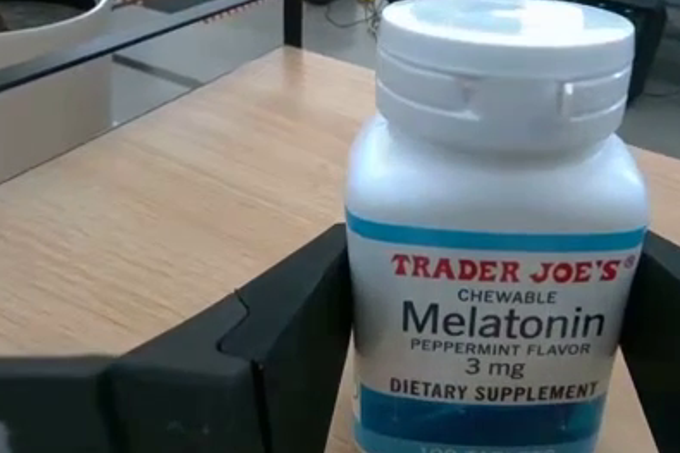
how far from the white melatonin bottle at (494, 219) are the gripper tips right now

1.1 inches

